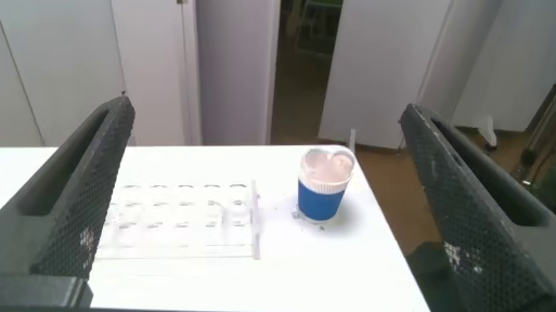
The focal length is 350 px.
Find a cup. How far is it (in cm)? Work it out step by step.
Position in the image: (328, 161)
Endpoints: (308, 220), (334, 145)
Apparent size = sqrt((334 - 308)^2 + (220 - 145)^2) = 79 px
True size ≈ 11.8 cm
Distance from the camera = focal length * true size / apparent size = 350 * 11.8 / 79 = 52.3 cm
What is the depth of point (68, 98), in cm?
142.0
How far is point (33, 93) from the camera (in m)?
1.405
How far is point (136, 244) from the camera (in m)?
0.484
